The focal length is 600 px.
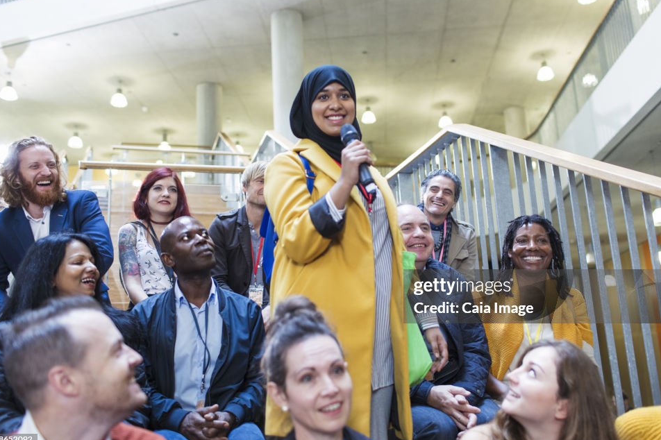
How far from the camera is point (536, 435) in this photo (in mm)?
1882

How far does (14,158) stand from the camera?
2834 millimetres

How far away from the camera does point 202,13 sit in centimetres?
928

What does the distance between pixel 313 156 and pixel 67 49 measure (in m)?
9.86

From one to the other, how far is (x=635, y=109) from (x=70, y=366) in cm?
780

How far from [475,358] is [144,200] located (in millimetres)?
1987

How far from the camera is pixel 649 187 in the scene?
7.58ft

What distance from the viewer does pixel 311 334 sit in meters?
1.65

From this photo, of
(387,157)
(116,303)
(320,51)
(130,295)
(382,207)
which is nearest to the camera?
(382,207)

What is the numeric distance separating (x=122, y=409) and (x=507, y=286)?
6.03 ft

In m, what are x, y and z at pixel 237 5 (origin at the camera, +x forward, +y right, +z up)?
(9.04, -1.40, 3.26)

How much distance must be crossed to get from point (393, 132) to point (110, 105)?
6.95 m

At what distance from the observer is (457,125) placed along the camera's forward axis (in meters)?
4.02

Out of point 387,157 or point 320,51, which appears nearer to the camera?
point 320,51

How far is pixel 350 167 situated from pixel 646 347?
1495 mm

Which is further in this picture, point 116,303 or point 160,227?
point 116,303

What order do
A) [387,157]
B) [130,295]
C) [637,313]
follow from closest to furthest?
[637,313] < [130,295] < [387,157]

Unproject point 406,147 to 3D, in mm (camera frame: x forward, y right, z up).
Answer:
(16947, 2160, 2062)

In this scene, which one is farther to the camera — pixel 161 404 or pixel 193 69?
pixel 193 69

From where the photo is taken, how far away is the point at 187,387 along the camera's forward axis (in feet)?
7.54

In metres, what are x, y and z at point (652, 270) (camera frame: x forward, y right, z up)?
(2.45, 1.32, -0.21)

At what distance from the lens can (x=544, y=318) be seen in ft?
8.48

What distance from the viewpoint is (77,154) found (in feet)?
54.4
